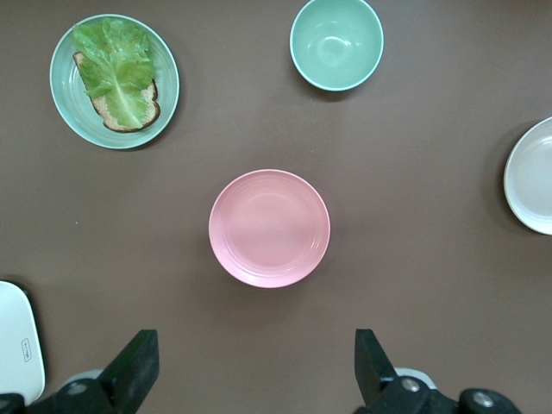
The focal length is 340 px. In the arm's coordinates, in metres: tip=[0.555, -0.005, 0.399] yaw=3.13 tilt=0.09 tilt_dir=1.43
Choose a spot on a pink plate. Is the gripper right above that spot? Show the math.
Pink plate: pixel (269, 222)
Spot straight below the gripper: (275, 205)
Offset right in the image: about -0.011 m
Offset up in the image: about -0.027 m
Image right, in the arm's axes = (cos(yaw), sin(yaw)) = (cos(3.13), sin(3.13)) = (-1.000, 0.012)
Image up, in the arm's axes = (-sin(yaw), cos(yaw)) = (-0.012, -1.000)
Move = offset right * image right + offset up * image up = -0.011 * (-1.000, 0.012) + (-0.027) * (-0.012, -1.000) = (0.011, 0.027) m
Target = tip + move = (0.555, -0.005) + (0.011, 0.027) = (0.566, 0.022) m
Distance to move = sqrt(0.011^2 + 0.027^2) = 0.029 m
Lined up (within 0.02 m)? 0.029 >= 0.02, so no
